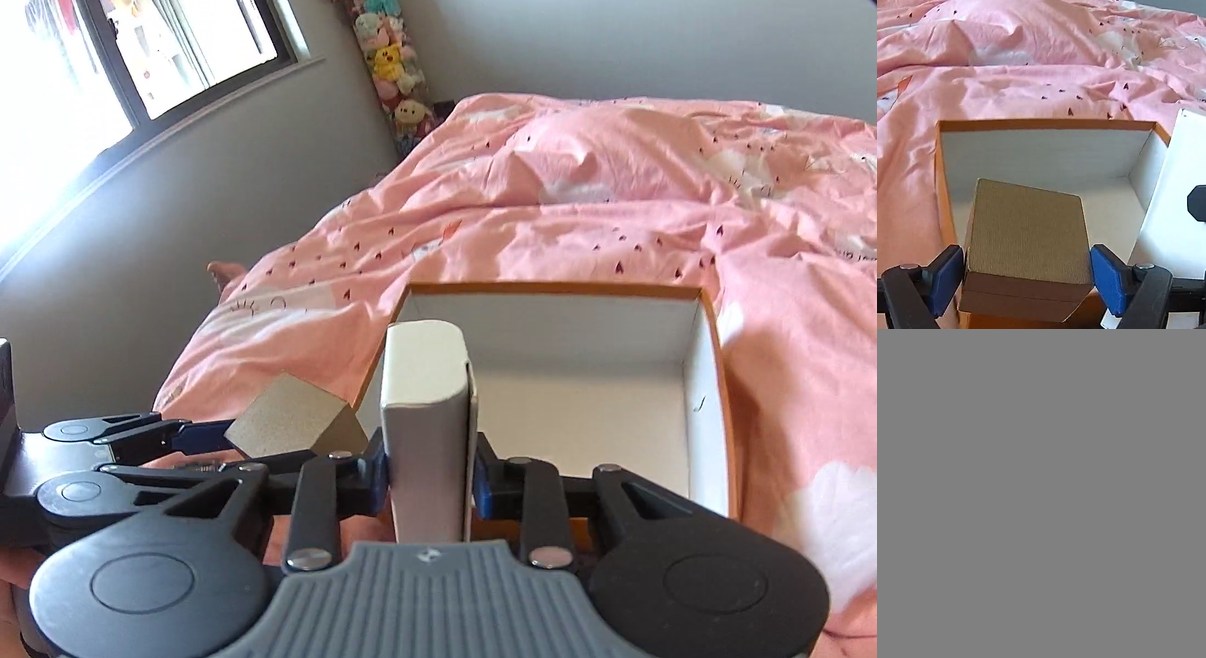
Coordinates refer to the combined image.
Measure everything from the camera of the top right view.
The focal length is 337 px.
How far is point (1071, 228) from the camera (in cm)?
14.4
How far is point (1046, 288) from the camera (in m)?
0.126
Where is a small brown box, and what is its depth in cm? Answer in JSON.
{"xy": [1026, 245], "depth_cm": 13.3}
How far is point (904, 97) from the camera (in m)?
0.467
